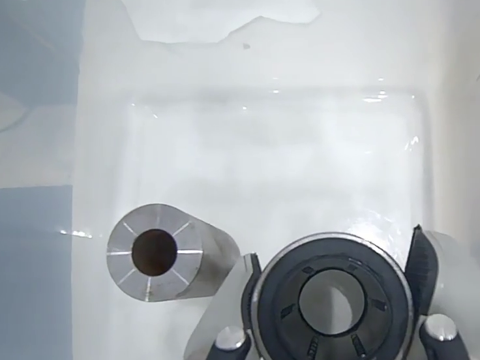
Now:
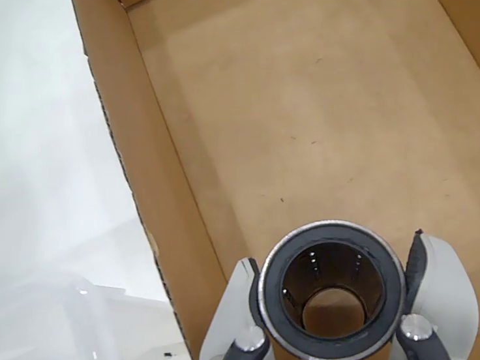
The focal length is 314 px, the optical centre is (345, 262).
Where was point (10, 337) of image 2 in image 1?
[200, 54]
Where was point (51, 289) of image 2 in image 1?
[269, 26]
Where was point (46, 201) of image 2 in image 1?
out of view
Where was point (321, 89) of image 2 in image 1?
out of view
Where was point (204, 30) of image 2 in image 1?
out of view
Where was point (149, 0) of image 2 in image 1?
out of view
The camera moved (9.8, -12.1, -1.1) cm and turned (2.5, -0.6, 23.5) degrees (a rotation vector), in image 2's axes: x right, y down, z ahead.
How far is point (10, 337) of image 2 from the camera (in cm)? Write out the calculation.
Same point in image 1: (200, 54)
Lens distortion: too large to triangulate
Estimated depth ≈ 19.4 cm
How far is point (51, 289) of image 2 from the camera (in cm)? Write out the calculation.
Same point in image 1: (269, 26)
Lens distortion: too large to triangulate
Estimated depth ≈ 19.6 cm
